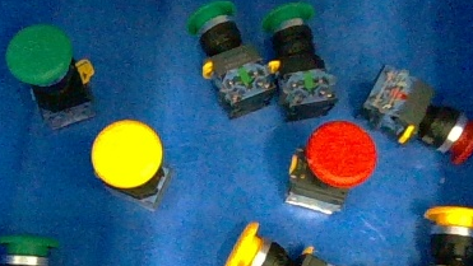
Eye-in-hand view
After mirroring the image horizontally, which of the two has the smaller x coordinate, the red button at pixel x=341, y=153 or the yellow button at pixel x=128, y=153?
The red button.
If this photo were mirrored top-to-bottom, would the yellow button at pixel x=128, y=153 appear on the left or right of the green button at pixel x=38, y=55?
Right.
An arm moving in from the image's left side grabs the first object it reaches horizontally. Which is it, the green button at pixel x=38, y=55 or the red button at pixel x=341, y=153?
The green button.
With y growing downward, would a filter keeping objects whose y is greater than the y of the red button at pixel x=341, y=153 keep the green button at pixel x=38, y=55?
No.
Zoomed in at the top of this image and scrolling down, which of the green button at pixel x=38, y=55 or the yellow button at pixel x=128, y=153 comes into view first?
The green button.
